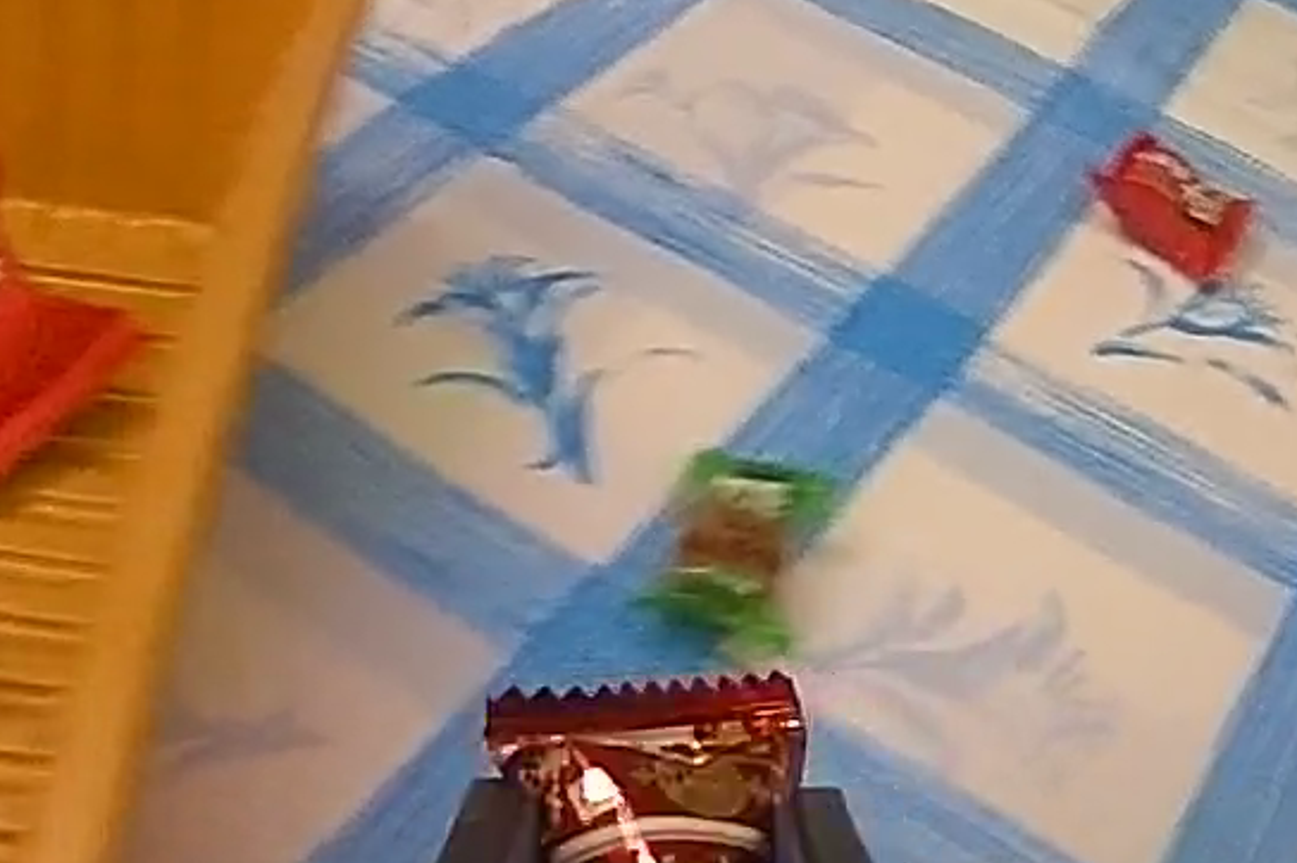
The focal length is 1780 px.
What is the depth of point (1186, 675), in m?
0.330
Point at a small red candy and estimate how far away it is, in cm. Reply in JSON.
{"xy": [1174, 208], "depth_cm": 41.3}
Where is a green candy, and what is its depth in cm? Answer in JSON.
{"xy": [733, 542], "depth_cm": 32.3}
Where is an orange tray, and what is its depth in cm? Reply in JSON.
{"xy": [215, 363], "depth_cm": 26.6}
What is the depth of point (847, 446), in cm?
36.2
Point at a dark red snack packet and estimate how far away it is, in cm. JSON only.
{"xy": [656, 828], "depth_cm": 15.2}
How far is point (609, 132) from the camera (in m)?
0.425
